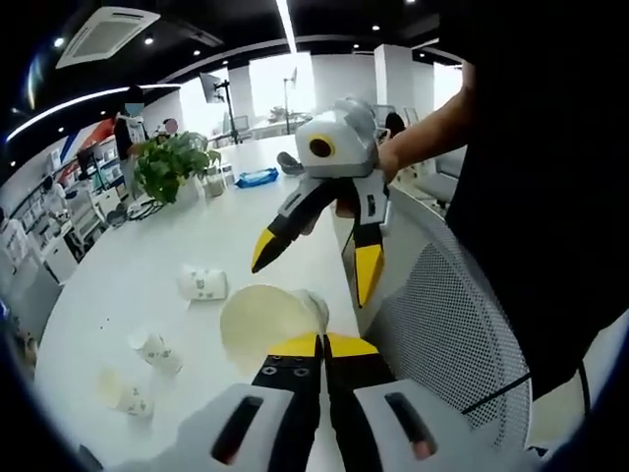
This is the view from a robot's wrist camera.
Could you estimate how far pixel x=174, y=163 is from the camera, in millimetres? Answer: About 581 millimetres.
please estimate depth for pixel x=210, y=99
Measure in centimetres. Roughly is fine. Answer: About 153 centimetres.
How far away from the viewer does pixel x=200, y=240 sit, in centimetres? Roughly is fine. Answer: About 52 centimetres.
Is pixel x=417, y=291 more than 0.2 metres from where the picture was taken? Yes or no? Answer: Yes.
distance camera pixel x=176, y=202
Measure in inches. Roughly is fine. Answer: About 27 inches.
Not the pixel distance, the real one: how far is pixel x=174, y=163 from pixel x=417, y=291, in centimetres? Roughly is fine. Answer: About 81 centimetres.
